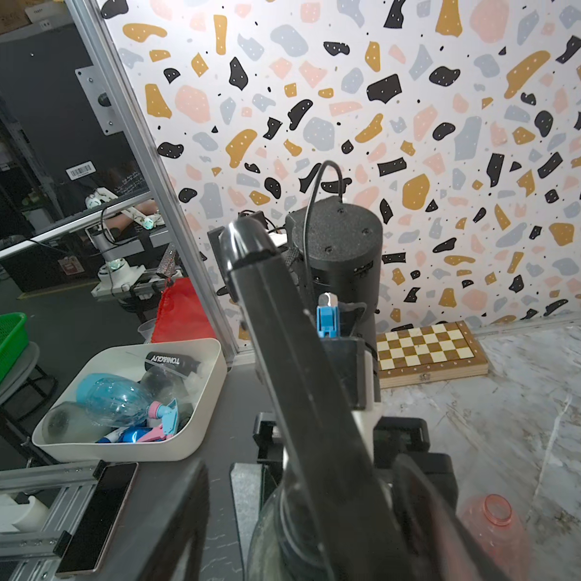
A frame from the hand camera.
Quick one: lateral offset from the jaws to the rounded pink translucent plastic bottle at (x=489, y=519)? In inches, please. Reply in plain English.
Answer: For the fingers to line up with the rounded pink translucent plastic bottle at (x=489, y=519), the hand should shift 8.0 in to the right.
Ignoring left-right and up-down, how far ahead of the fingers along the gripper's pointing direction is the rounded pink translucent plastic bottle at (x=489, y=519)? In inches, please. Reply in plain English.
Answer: Measured along the approach axis, the fingertips are short of the rounded pink translucent plastic bottle at (x=489, y=519) by 5.9 in.
